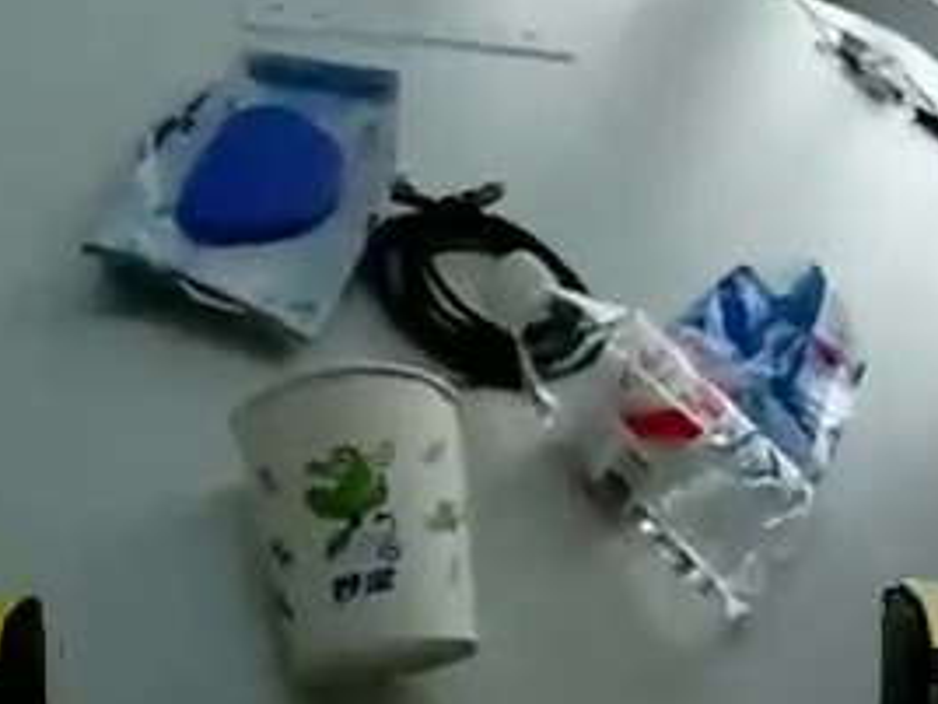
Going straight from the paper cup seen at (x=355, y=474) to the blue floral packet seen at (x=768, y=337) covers 27.5 cm.
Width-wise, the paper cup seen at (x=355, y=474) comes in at 6.2 cm.
